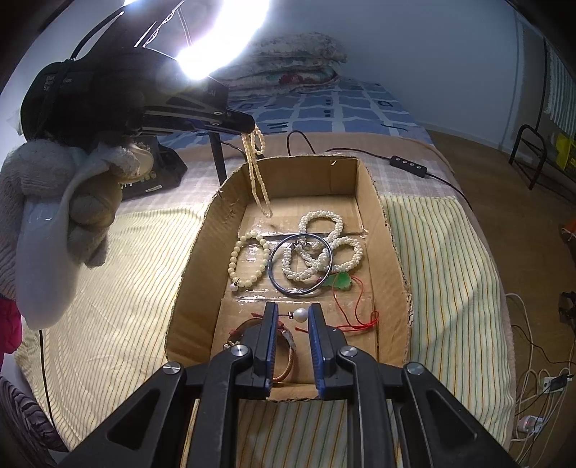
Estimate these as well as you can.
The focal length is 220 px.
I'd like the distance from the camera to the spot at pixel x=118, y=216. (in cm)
38.0 cm

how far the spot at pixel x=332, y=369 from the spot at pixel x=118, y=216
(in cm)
51.4 cm

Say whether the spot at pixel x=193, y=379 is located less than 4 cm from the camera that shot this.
no

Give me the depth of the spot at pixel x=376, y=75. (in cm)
105.0 cm

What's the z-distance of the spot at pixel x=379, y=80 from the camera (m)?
1.074 m

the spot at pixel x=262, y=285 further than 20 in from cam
no

